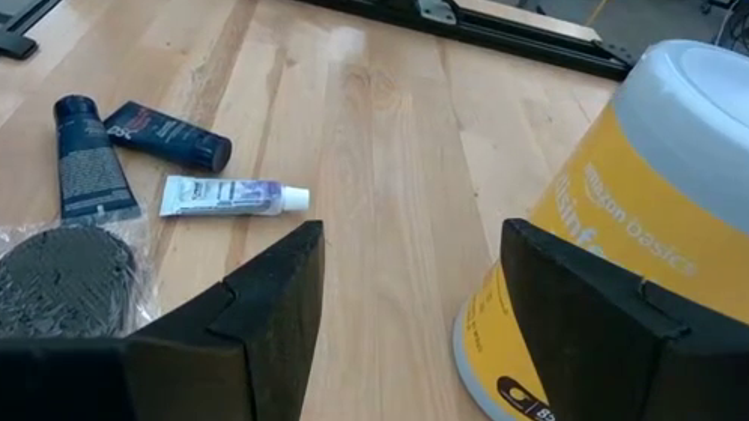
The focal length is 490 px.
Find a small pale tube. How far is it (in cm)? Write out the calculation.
Position in the image: (193, 196)
Opposite edges: (163, 196), (309, 196)
Size in pixels = 309 − 163 = 146 px
Physical size ≈ 10.1 cm
Distance = focal length × physical size ÷ size in pixels = 490 × 10.1 ÷ 146 = 33.9 cm
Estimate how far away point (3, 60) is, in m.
0.399
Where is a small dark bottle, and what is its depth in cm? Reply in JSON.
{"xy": [94, 184], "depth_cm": 31.9}
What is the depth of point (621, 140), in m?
0.197
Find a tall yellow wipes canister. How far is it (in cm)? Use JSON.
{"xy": [695, 191], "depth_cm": 17.0}
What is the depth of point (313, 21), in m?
0.598
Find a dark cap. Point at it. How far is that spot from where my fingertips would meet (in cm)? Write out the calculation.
Where the fingertips would meet: pixel (412, 237), depth ≈ 10.9 cm
Dark cap: pixel (214, 146), depth ≈ 35.9 cm
Forward = object depth − fingertip depth = 35.9 − 10.9 = 25.0 cm
Right of the fingertips ≈ -12.2 cm
Down from the fingertips ≈ -2.5 cm
Total distance = √(forward² + right² + down²) = √(25.0² + (-12.2)² + (-2.5)²) = 27.9 cm
